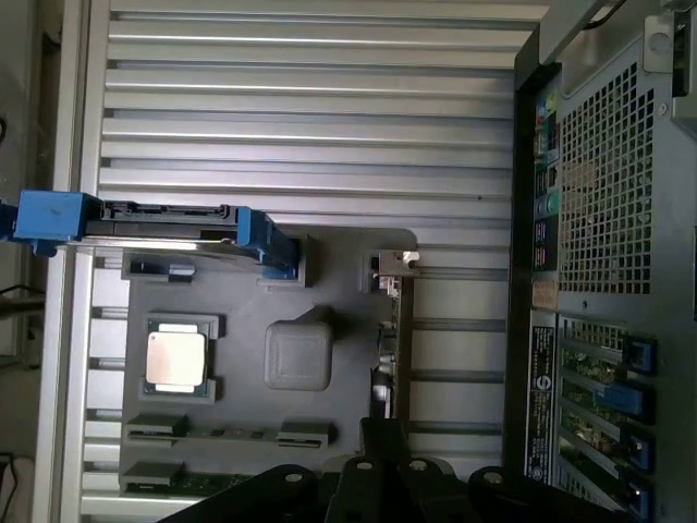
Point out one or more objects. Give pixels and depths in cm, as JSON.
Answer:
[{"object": "gpu", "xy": [392, 349], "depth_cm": 25.5}, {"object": "narrow memory stick", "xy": [195, 482], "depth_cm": 31.2}]

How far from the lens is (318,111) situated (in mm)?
342

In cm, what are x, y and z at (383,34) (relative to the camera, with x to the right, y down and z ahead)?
(2.9, -18.7, 34.2)

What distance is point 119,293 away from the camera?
1.103ft

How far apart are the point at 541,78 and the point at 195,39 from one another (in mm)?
269

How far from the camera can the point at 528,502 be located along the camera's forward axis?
0.090m

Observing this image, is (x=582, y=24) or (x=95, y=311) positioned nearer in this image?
(x=582, y=24)

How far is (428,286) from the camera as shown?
334 millimetres

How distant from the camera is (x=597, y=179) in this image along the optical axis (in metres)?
0.234

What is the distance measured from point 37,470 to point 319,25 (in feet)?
1.368

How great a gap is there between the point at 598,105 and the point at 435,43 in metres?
0.153

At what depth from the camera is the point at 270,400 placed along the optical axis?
1.063 feet

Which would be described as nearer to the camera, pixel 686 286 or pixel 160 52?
pixel 686 286

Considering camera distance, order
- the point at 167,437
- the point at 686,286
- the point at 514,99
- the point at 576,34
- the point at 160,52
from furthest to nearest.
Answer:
the point at 160,52
the point at 514,99
the point at 167,437
the point at 576,34
the point at 686,286

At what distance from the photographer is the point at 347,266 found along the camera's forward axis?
33.0 centimetres

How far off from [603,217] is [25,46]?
141.1 cm

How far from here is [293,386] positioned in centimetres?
18.6

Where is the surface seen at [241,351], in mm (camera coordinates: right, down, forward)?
(-81, 64, 326)
